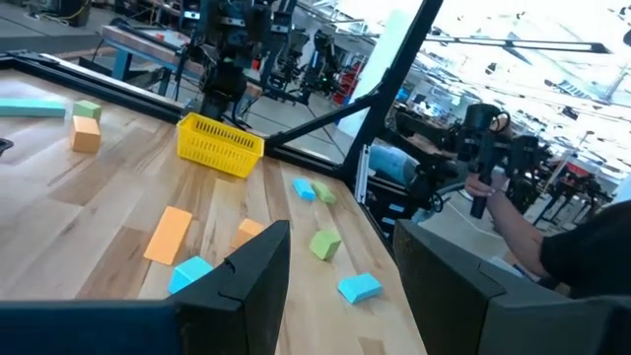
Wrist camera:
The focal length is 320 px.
[request] The small teal cube at <189, 271>: lateral and vertical shift needed to align the TCP? [cm] Round it. Answer in JSON. Count left and up as positive.
[reply] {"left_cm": 13, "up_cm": -12}
[request] In order to align with the orange block at <170, 233>, should the arm translate left or right? Answer in JSON.
[reply] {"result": "left"}
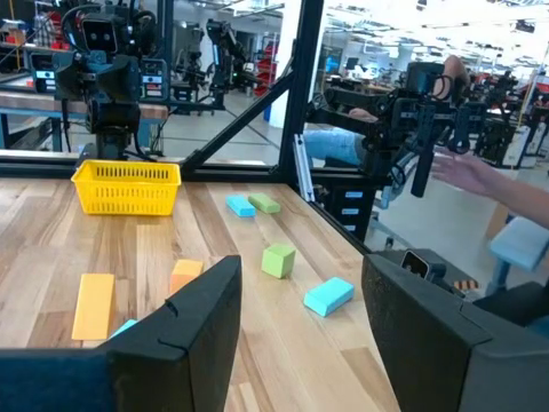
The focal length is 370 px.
[request] The small teal cube at <325, 298>: lateral and vertical shift needed to align the TCP? [cm] Round it. Answer in JSON. Use signs: + is left and up.
[reply] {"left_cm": -5, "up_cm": -18}
